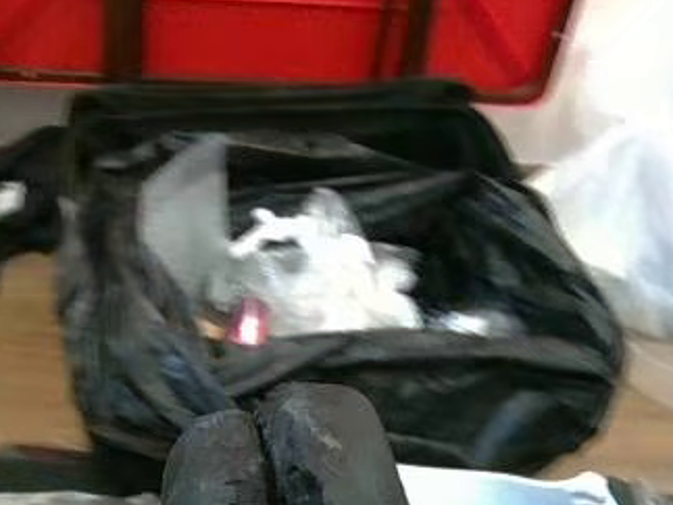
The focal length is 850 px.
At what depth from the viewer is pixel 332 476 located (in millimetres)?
72

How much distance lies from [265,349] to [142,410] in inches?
4.57

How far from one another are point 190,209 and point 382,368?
25.1 centimetres

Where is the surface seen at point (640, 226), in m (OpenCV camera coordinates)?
(0.408, -0.033, 1.206)

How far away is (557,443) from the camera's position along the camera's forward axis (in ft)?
2.578

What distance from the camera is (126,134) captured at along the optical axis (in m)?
0.888

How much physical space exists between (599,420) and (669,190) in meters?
0.502

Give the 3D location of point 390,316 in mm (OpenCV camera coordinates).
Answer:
(51, 62, 826)

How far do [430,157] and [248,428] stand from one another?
92.9 cm

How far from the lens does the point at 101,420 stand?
2.092ft

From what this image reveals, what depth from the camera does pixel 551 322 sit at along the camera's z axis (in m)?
0.812

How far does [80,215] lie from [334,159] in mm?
290

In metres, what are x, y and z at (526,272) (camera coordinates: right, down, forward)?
(0.185, 0.021, 0.861)

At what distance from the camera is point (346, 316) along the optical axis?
80.0cm

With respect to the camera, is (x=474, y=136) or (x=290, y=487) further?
(x=474, y=136)

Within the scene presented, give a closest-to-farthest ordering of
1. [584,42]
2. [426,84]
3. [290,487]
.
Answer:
[290,487], [426,84], [584,42]

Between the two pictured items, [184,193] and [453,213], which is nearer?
[184,193]

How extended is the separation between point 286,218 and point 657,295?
1.843 ft

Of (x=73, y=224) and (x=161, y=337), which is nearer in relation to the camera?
(x=161, y=337)

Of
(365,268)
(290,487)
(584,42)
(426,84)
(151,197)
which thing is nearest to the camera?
(290,487)

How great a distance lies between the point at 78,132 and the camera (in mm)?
868

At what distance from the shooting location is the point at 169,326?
65.2 centimetres

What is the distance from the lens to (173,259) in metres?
0.796
